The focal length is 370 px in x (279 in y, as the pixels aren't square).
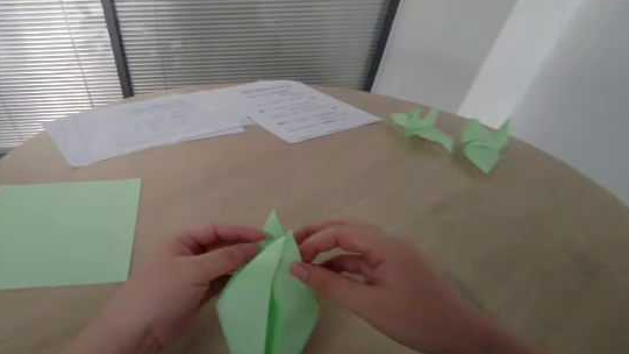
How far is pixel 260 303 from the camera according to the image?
288mm

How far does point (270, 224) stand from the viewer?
326 mm

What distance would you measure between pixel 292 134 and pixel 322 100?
193 millimetres

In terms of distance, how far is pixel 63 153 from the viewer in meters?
0.514

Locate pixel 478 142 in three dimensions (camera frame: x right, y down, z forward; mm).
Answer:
(238, -74, 654)

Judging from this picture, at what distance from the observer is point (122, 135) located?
576 mm

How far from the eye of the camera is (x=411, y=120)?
0.660 meters

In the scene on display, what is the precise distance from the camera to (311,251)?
0.293m

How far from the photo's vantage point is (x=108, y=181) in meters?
0.473

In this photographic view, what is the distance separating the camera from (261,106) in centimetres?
73.6

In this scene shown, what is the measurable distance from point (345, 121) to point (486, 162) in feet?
0.769

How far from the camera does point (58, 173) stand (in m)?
0.471

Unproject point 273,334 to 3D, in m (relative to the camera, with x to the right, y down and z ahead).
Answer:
(-0.032, 0.151, 0.293)

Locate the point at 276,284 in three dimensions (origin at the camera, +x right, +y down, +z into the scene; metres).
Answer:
(-0.030, 0.104, 0.292)

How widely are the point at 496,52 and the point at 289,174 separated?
95.9 cm
